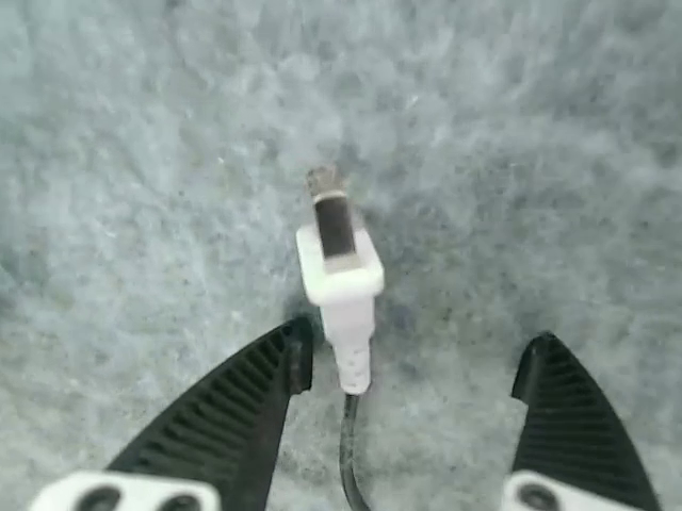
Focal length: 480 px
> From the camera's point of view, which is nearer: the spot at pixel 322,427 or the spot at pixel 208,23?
The spot at pixel 208,23.
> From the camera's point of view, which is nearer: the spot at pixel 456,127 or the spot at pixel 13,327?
The spot at pixel 456,127.
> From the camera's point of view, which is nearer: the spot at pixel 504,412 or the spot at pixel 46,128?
The spot at pixel 46,128.
